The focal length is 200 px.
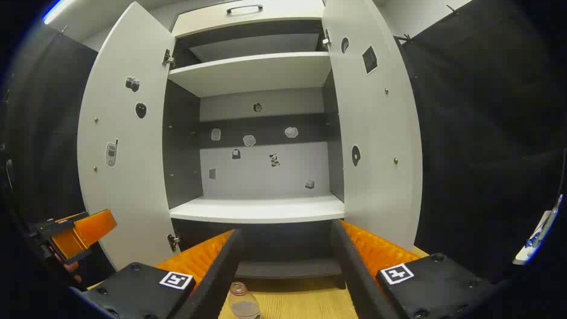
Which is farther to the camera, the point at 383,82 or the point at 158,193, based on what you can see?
the point at 158,193

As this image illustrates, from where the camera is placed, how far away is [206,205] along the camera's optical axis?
603mm

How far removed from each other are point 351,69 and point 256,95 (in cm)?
51.6

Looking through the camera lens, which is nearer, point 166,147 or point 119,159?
point 119,159

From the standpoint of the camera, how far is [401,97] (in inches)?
7.87

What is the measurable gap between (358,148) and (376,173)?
0.100 metres

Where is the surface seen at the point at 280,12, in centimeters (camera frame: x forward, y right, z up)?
(45.5, -0.7, 53.7)

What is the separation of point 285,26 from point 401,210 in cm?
67.4

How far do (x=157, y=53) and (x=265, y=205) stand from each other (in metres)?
0.636

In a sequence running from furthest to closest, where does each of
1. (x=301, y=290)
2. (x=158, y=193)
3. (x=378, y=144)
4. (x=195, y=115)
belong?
(x=195, y=115) > (x=301, y=290) > (x=158, y=193) > (x=378, y=144)

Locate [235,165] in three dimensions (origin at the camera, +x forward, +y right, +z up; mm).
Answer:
(798, -204, -29)

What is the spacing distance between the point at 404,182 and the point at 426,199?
3.720 ft

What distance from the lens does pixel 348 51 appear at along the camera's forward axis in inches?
13.52

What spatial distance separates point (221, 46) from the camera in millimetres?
595

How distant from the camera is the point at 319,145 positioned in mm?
807

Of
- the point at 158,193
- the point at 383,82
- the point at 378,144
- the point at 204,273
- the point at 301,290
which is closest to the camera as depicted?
the point at 204,273

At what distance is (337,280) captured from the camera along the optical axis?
61.1cm

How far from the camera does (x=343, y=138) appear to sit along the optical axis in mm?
496

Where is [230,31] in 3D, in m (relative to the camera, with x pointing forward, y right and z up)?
(0.500, -0.181, 0.487)

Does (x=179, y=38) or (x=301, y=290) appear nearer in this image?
(x=179, y=38)

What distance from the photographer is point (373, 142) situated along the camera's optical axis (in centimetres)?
30.9

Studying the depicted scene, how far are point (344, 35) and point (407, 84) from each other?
0.255 meters

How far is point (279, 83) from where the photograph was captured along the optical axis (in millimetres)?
685
